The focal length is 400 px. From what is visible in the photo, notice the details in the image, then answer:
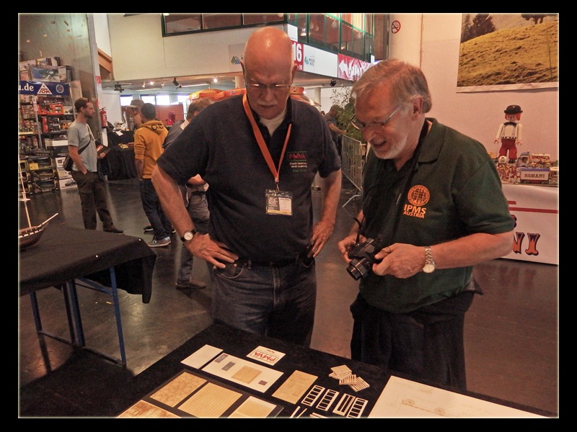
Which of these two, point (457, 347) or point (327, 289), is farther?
point (327, 289)

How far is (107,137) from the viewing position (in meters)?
10.5

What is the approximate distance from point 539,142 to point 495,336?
252cm

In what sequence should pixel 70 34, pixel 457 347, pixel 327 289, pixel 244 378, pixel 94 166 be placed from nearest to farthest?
pixel 244 378
pixel 457 347
pixel 327 289
pixel 94 166
pixel 70 34

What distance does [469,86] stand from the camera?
439 centimetres

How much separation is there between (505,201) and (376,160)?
0.45m

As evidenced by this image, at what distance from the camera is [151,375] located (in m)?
1.07

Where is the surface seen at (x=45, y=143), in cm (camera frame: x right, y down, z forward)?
(-585, -175, 960)

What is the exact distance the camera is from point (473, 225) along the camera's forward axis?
1.14m

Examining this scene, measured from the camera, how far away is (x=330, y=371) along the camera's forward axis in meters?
1.07

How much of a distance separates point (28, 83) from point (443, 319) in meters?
10.7

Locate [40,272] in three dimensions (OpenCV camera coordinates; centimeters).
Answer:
(-117, 27, 187)

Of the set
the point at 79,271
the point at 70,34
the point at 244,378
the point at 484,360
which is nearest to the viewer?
the point at 244,378

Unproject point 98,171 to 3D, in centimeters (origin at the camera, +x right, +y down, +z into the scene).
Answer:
(-255, -61, 535)

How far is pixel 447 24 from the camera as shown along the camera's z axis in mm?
4305

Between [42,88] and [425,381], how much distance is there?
1087 centimetres

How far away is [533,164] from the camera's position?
4.04m

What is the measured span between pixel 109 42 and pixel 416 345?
1469 centimetres

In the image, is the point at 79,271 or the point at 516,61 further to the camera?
the point at 516,61

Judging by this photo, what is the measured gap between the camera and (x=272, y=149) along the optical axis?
154 cm

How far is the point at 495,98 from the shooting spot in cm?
432

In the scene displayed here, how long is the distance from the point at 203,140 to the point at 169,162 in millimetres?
156

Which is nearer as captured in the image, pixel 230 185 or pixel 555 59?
pixel 230 185
